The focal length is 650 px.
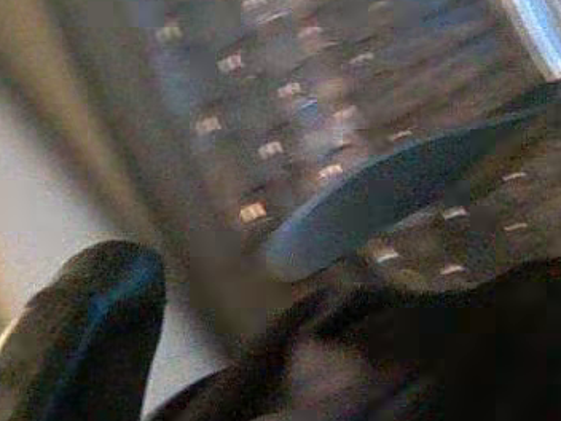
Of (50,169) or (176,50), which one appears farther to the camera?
(176,50)

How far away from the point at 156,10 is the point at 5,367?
0.32 meters

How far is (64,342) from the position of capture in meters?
0.07

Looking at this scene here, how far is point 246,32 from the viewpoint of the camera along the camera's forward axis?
0.38 metres

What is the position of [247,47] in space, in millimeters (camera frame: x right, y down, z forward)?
(-19, -96, 380)

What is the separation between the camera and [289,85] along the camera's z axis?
390mm

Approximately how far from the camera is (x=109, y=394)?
0.08m

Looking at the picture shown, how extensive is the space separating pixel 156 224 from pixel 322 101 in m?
0.14

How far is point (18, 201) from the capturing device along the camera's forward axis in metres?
0.25

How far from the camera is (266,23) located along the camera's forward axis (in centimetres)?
38.6

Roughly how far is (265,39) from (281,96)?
3.6 cm

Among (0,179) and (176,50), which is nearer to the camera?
(0,179)

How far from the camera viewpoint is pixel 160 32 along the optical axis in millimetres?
356

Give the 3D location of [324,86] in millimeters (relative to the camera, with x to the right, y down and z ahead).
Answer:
(27, -77, 399)

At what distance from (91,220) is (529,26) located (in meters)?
0.38

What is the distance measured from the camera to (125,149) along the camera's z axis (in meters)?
0.32

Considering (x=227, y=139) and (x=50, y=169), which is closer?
(x=50, y=169)
